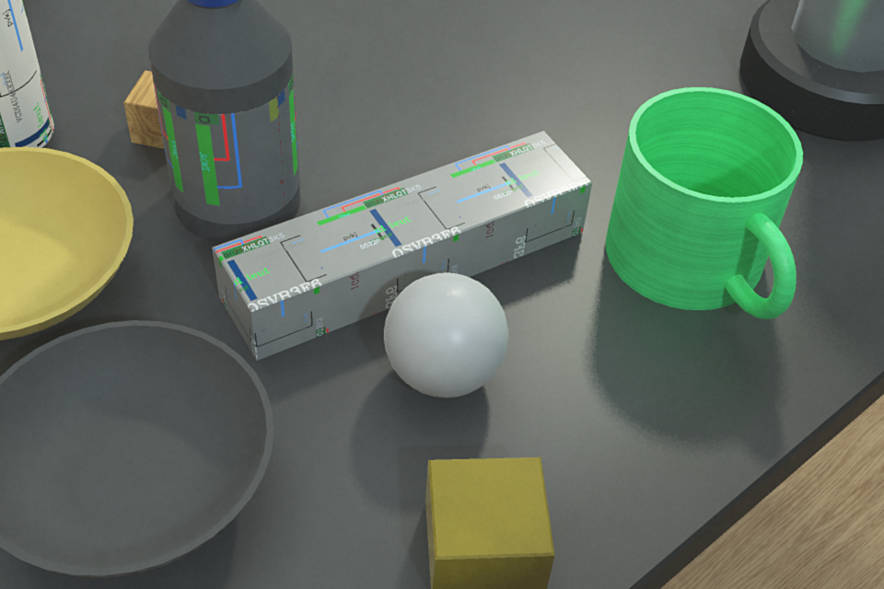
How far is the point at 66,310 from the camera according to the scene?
53.3 centimetres

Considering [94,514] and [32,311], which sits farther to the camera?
[32,311]

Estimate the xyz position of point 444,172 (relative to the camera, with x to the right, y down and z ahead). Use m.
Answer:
(0.001, -0.062, 0.598)

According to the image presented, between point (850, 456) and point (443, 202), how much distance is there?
117.1 cm

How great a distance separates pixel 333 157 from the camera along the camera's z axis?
656 millimetres

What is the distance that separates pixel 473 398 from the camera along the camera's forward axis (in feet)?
1.805

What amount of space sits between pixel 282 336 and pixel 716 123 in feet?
0.807

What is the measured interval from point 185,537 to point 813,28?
0.446 metres

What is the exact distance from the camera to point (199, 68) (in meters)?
0.531

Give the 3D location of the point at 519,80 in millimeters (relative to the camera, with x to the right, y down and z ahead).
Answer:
(47, -129, 710)

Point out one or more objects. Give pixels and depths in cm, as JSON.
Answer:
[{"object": "bowl", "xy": [127, 447], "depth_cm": 51.8}, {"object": "block", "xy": [488, 524], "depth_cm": 46.8}]

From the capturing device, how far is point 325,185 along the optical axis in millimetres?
641

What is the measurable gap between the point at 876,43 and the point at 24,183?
1.535ft

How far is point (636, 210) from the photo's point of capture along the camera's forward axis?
57.0 cm

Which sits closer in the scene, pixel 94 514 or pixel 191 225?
pixel 94 514

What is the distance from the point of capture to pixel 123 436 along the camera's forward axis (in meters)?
0.522

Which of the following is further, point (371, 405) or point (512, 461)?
point (371, 405)

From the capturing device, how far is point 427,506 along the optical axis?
0.496 meters
